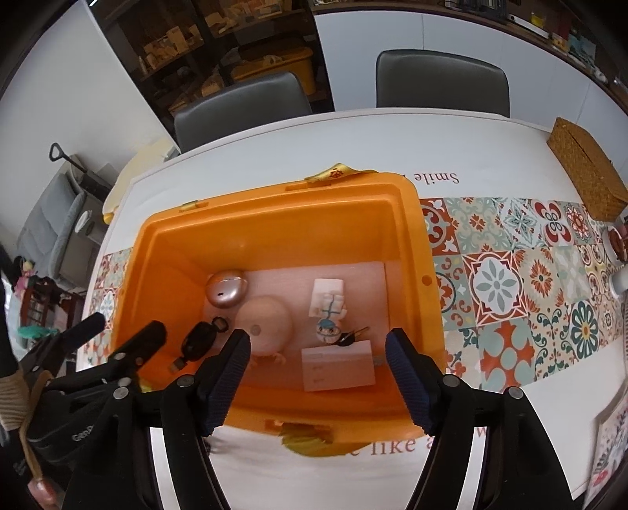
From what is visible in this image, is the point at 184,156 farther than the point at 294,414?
Yes

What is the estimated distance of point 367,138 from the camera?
0.420 meters

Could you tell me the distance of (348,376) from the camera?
0.763 ft

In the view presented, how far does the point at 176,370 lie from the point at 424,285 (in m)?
0.283

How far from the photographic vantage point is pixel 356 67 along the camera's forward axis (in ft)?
2.195

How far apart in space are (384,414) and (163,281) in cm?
26.9

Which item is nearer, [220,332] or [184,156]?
[220,332]

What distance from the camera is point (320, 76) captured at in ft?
2.916

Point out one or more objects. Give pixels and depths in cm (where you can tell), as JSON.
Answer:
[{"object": "rose-gold round case", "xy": [227, 292], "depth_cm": 29.5}, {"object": "black key fob", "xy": [200, 339], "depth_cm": 25.2}, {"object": "wicker box", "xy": [585, 173]}, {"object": "orange bin", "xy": [275, 220], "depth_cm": 22.2}, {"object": "patterned tile runner", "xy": [510, 283], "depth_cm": 25.7}, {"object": "white box", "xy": [338, 371], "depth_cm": 23.7}]

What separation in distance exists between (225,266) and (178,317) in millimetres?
95

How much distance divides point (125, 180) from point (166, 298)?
1.513 meters

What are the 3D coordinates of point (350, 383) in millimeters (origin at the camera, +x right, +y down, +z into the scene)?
(33, 117, 229)

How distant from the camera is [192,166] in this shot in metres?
0.511

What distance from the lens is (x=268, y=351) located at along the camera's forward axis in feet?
0.829

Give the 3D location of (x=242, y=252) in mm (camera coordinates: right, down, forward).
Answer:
(-89, -21, 277)

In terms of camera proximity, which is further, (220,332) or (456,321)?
(220,332)

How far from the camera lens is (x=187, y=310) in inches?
11.49

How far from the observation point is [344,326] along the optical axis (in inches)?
10.83
